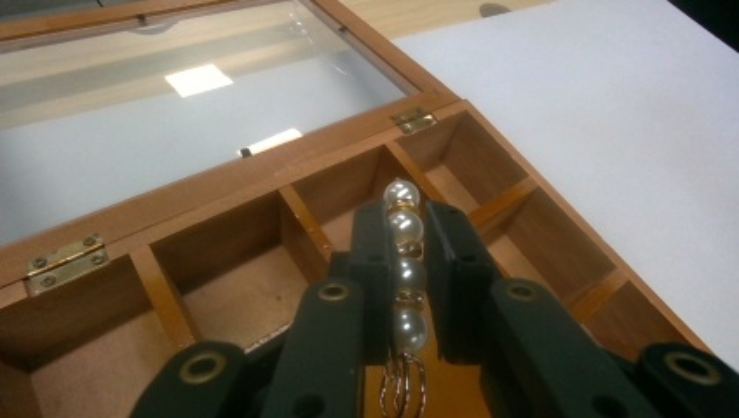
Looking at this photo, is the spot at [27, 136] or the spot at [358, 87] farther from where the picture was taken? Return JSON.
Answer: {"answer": "spot at [358, 87]"}
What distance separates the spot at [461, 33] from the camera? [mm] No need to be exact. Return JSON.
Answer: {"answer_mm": 351}
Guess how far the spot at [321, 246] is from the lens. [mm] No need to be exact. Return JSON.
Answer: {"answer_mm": 166}
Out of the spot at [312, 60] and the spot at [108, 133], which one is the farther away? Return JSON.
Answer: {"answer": "spot at [312, 60]"}
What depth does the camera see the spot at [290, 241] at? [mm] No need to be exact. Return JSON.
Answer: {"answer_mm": 197}
